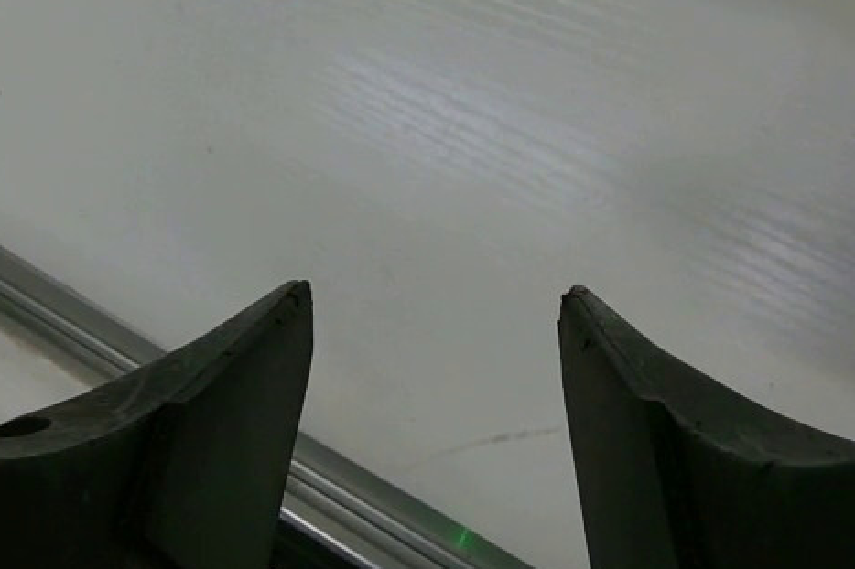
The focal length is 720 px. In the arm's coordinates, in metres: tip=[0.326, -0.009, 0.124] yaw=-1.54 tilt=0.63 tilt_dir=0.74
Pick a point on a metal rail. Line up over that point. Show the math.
Metal rail: at (354, 513)
Spot straight below the gripper: (586, 148)
Gap right in the image ≈ -0.114 m
Gap up in the image ≈ -0.223 m
Image right, in the arm's axes = (cos(yaw), sin(yaw)) = (cos(-1.54), sin(-1.54)) = (0.031, -1.000)
Image up, in the arm's axes = (-sin(yaw), cos(yaw)) = (1.000, 0.031)
Move = gap right × image right + gap up × image up = -0.114 × (0.031, -1.000) + (-0.223) × (1.000, 0.031) = (-0.227, 0.107) m
Goal = tip + move = (0.326, -0.009) + (-0.227, 0.107) = (0.099, 0.098) m
Length of the move = √((-0.227)² + 0.107²) = 0.251 m
Lined up to begin with (within 0.02 m)? 0.251 ≥ 0.02, so no
